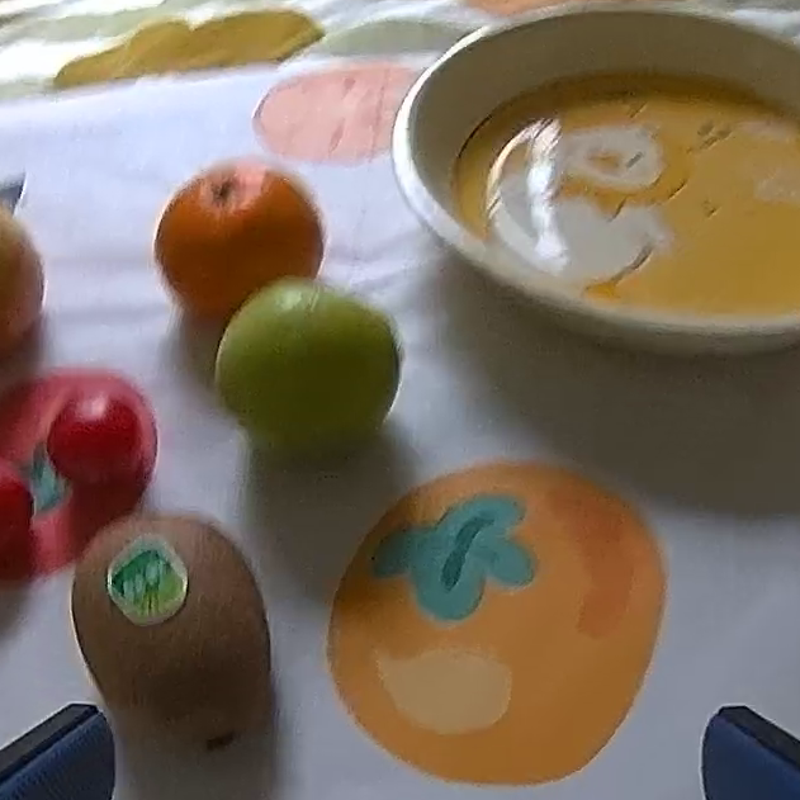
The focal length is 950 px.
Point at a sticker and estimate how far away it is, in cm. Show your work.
Location: (147, 578)
Edges: (116, 607), (179, 557)
Size in pixels = √((179 − 116)² + (607 − 557)²) = 80 px
Real size ≈ 2.0 cm
Depth = focal length × real size / size in pixels = 950 × 2.0 / 80 = 23.8 cm
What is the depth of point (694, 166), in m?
0.347
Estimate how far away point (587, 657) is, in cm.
24.8
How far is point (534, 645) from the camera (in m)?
0.252
